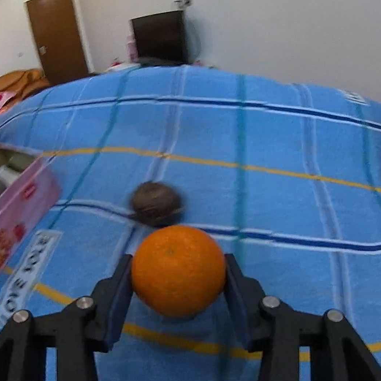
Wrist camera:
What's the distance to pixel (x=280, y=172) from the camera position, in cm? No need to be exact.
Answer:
~20cm.
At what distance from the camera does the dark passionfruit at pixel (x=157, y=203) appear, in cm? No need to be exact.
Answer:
~15cm.
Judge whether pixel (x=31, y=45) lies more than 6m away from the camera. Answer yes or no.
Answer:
No.
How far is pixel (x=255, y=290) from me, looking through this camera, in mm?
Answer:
~82mm.
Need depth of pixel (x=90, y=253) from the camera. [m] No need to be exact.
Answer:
~0.14m.
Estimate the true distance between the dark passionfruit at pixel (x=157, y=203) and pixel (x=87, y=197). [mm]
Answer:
~77mm.
